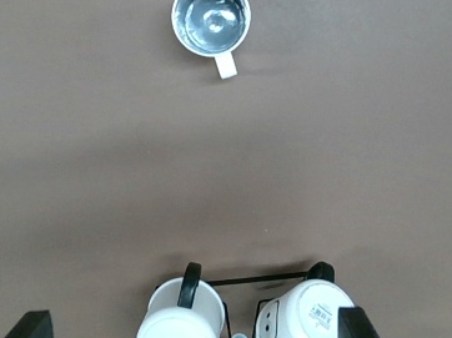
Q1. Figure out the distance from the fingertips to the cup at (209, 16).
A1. The cup at (209, 16) lies roughly 17.6 in from the fingertips.

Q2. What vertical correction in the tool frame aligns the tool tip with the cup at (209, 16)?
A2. For the arm to point straight at the cup at (209, 16), its up/down shift in gripper coordinates is 6.2 in up.

